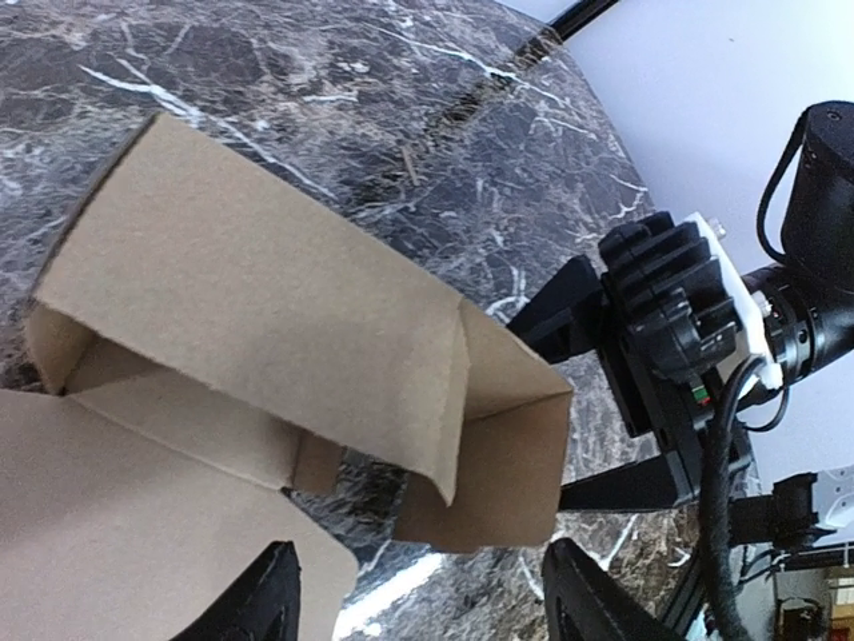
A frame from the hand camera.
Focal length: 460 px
**Question:** How far is it from the fingertips to the box at (220, 327)?
(a) 6.9 centimetres
(b) 27.1 centimetres
(c) 3.5 centimetres
(d) 13.7 centimetres
**Answer:** a

